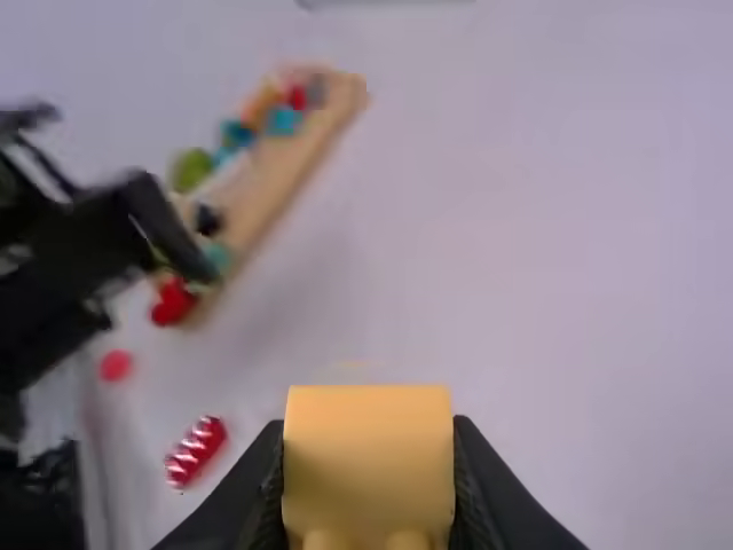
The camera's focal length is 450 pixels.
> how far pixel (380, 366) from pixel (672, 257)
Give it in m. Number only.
0.202
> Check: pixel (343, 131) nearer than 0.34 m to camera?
nope
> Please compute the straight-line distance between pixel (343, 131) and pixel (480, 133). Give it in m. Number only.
0.191
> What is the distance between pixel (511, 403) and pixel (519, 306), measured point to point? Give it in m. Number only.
0.064
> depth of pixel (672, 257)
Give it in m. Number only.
0.252
